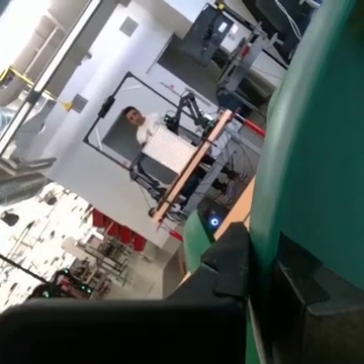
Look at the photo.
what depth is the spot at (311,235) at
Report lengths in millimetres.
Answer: The camera is 122 mm from the spot at (311,235).
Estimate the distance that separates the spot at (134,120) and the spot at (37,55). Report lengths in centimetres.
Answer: Somewhere around 167 cm.
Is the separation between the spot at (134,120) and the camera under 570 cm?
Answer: yes
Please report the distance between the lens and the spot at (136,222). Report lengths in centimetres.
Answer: About 529 cm.
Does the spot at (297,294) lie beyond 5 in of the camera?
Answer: no
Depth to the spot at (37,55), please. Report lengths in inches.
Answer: About 165 in from the camera.
